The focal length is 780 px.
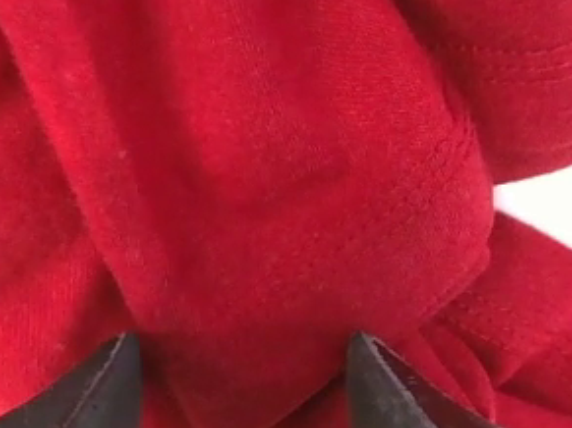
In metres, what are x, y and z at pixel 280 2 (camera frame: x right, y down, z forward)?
(-0.001, -0.035, 0.131)

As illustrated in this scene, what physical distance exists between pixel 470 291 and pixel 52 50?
94mm

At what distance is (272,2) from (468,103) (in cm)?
4.2

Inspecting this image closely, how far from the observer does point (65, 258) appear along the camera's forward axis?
5.51 inches

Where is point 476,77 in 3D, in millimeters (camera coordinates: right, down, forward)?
(34, -24, 142)

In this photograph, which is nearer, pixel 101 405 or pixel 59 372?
pixel 101 405

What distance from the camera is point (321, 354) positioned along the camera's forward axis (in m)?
0.14

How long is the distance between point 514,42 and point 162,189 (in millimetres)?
65

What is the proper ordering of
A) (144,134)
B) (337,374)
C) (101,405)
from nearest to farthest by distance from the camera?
(101,405) < (144,134) < (337,374)

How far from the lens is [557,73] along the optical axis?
13.7 cm

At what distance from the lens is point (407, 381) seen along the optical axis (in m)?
0.12

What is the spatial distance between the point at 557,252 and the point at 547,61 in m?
0.04

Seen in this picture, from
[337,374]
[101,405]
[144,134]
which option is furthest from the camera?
[337,374]

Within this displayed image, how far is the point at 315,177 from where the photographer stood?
13.6 cm

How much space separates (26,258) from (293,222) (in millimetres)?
49

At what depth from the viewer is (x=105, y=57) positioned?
0.12m

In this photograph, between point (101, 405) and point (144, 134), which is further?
point (144, 134)

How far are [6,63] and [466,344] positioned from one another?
0.10m

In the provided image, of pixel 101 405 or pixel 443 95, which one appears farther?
pixel 443 95

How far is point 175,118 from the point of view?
0.430 ft

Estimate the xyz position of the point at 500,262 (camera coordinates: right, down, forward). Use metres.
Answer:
(0.044, 0.010, 0.162)

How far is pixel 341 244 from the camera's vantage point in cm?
13.7

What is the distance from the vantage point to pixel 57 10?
12.1cm
